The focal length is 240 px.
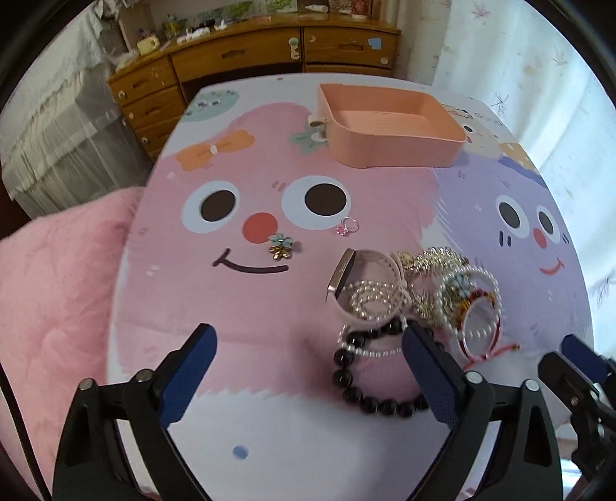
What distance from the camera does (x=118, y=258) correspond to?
0.390 m

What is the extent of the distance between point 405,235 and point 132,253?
0.293 m

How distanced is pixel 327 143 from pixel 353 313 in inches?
7.88

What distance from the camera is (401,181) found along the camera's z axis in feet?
0.789

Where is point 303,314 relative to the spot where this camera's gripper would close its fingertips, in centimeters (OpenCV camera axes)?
(-0.2, 0.7, 5.6)

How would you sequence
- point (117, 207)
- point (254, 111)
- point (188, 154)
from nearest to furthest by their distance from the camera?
point (188, 154) < point (254, 111) < point (117, 207)

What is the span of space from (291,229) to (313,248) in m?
0.029

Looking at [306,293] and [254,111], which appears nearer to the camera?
[306,293]

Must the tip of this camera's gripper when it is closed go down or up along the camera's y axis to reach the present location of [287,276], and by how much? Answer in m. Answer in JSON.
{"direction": "up", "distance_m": 0.022}

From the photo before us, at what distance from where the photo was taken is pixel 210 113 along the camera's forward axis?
31.8 centimetres

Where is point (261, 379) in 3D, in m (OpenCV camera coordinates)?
(-0.035, 0.092, 0.167)

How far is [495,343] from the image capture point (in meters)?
0.162

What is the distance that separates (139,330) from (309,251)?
0.184 metres

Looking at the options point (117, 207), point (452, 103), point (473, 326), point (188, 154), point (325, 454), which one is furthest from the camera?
point (117, 207)

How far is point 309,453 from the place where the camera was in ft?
0.462

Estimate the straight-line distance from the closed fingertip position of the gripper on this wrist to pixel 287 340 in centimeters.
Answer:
5.8

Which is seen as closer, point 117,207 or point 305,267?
point 305,267

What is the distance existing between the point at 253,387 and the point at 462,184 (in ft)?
1.049

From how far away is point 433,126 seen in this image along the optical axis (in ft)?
0.917

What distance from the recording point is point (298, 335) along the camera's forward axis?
0.592 feet

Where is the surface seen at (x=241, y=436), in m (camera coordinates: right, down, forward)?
(-0.052, 0.139, 0.147)

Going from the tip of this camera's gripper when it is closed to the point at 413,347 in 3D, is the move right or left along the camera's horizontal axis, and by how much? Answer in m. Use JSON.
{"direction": "right", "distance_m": 0.051}

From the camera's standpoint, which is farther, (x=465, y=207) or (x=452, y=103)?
(x=452, y=103)

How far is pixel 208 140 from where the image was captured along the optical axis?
0.934 ft

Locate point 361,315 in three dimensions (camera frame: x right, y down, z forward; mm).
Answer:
(44, 42, 182)

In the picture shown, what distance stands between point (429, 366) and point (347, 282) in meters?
0.119

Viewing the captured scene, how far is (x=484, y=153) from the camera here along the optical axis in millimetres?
270
